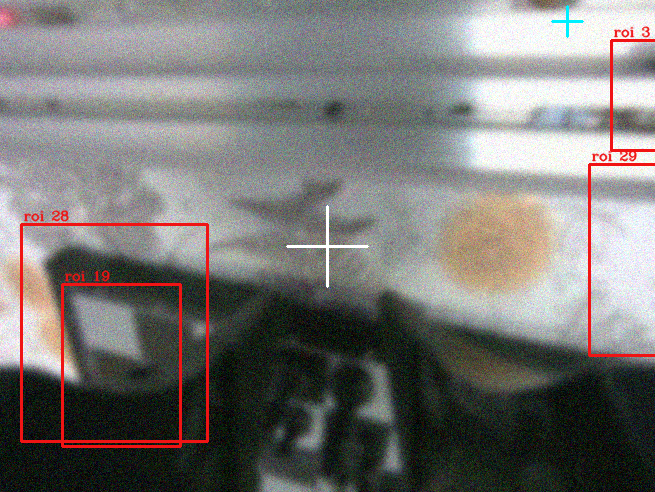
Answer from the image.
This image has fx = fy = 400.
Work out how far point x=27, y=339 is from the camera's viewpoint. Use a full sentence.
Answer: From the look of it, point x=27, y=339 is 9.6in from the camera.
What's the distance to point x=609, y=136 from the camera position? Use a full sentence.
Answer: Along the camera's viewing axis, point x=609, y=136 is 5.2in out.
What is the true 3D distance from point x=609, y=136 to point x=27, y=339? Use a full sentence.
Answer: The Euclidean distance from point x=609, y=136 to point x=27, y=339 measures 12.4in.
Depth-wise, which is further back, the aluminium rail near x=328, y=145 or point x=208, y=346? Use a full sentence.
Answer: Of the aluminium rail near x=328, y=145 and point x=208, y=346, the more remote from the camera is the aluminium rail near x=328, y=145.
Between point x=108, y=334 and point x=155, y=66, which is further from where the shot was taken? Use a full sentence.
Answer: Comparing point x=108, y=334 and point x=155, y=66, the more distant object is point x=108, y=334.
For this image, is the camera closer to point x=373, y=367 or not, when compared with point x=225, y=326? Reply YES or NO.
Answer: NO
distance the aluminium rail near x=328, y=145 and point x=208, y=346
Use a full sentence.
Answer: A string stretched from the aluminium rail near x=328, y=145 to point x=208, y=346 would measure 3.5in.
